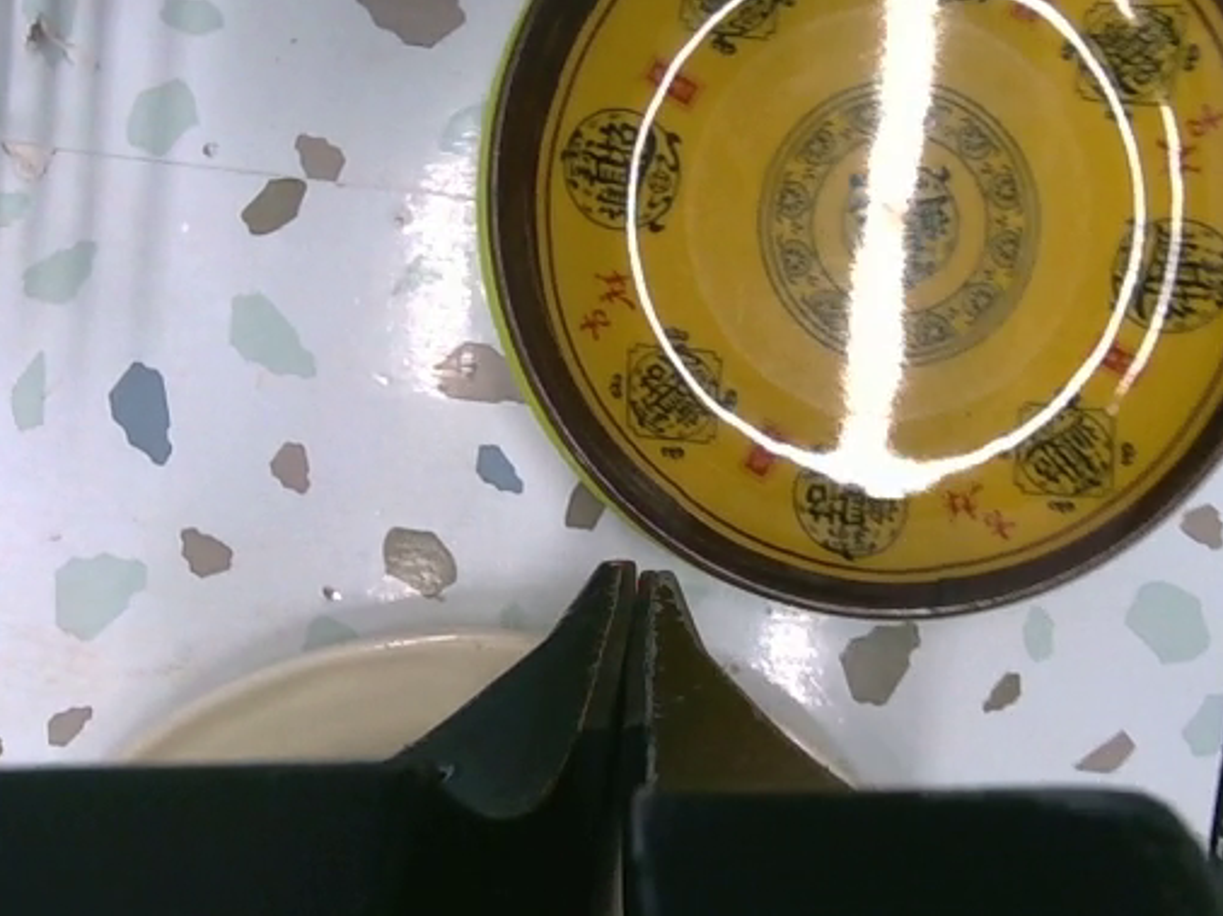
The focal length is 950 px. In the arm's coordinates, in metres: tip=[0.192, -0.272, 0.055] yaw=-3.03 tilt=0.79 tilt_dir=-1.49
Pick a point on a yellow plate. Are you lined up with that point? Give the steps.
Yellow plate: pixel (897, 158)
Going straight down, the gripper lands at: (639, 541)
Offset right in the image ≈ 0.050 m
Offset up in the image ≈ 0.076 m
Image right, in the arm's axes = (cos(yaw), sin(yaw)) = (cos(-3.03), sin(-3.03)) = (-0.994, -0.111)
Image up, in the arm's axes = (-sin(yaw), cos(yaw)) = (0.111, -0.994)
Move = offset right · image right + offset up · image up = 0.050 · (-0.994, -0.111) + 0.076 · (0.111, -0.994) = (-0.041, -0.081) m
New position = tip + move = (0.192, -0.272) + (-0.041, -0.081) = (0.151, -0.353) m
Distance to move = √((-0.041)² + (-0.081)²) = 0.091 m
Lined up (within 0.02 m)? 0.091 ≥ 0.02, so no
